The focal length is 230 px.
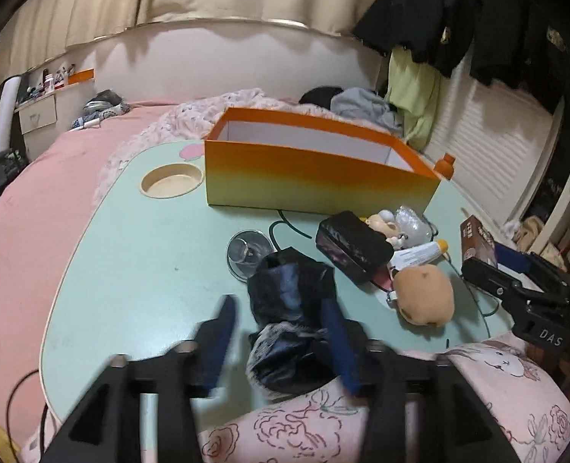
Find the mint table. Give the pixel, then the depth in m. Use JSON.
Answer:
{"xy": [136, 262], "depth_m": 0.156}

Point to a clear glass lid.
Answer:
(248,252)

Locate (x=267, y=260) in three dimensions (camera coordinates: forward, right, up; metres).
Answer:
(0.140, -0.011, -0.018)

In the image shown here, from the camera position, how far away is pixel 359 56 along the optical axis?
3.622 ft

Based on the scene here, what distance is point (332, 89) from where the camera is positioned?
3.771 feet

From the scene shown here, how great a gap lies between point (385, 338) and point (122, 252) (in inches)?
8.54

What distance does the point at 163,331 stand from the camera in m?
0.123

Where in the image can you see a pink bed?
[33,216]

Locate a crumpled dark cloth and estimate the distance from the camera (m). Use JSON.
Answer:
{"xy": [292, 292], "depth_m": 0.121}

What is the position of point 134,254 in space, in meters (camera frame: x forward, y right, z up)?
(0.161, -0.122, -0.018)

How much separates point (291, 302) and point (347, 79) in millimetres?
1533

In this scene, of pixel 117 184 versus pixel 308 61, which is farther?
pixel 308 61

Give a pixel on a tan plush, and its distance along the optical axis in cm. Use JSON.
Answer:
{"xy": [425, 292], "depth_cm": 14.3}

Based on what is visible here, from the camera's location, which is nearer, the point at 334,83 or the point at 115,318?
the point at 115,318

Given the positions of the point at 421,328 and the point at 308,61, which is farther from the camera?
the point at 308,61

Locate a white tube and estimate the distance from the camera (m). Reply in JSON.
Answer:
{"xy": [417, 254], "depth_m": 0.192}

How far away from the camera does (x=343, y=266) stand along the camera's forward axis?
177 mm

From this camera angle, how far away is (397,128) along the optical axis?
0.991 meters

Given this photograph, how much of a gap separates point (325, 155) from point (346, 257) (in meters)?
0.086

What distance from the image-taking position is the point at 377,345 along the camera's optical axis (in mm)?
76

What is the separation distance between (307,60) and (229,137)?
1.238 m

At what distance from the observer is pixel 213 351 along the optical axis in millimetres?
75

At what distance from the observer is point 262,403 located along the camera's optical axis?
102 millimetres
